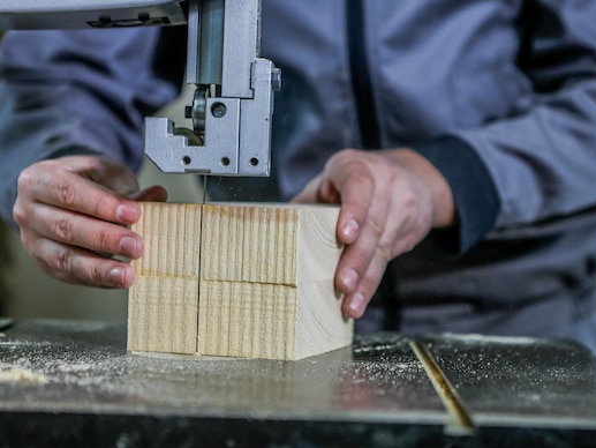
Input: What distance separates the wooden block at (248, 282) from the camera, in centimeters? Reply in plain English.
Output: That's 82.0 centimetres.
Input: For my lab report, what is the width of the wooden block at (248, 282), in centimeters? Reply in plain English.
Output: Probably around 11.0 centimetres.
